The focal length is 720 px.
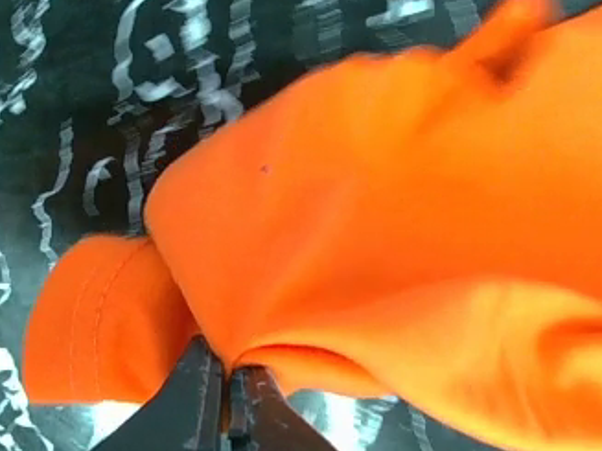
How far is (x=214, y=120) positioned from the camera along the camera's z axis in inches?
14.21

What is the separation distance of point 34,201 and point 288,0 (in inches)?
6.39

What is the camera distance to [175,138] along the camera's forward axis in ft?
1.160

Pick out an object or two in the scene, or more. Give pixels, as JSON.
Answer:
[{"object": "orange cloth", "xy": [459, 253]}]

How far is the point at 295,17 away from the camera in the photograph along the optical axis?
37.4 cm

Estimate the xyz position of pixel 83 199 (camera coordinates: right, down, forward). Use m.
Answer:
(-0.104, -0.012, 0.337)

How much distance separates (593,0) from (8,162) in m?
0.356

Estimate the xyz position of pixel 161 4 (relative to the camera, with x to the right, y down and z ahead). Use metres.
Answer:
(-0.067, -0.105, 0.343)

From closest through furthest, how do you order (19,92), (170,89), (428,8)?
(19,92) → (170,89) → (428,8)

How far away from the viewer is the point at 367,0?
390 millimetres

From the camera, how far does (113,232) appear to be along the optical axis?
345 mm

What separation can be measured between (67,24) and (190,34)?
5.9cm

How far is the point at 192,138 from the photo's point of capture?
35.7 cm

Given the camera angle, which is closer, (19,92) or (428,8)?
(19,92)

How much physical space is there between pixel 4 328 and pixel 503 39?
312 millimetres

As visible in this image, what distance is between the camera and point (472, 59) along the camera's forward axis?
0.415m

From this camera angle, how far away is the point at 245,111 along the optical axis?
0.366 m

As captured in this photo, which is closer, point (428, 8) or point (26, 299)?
point (26, 299)
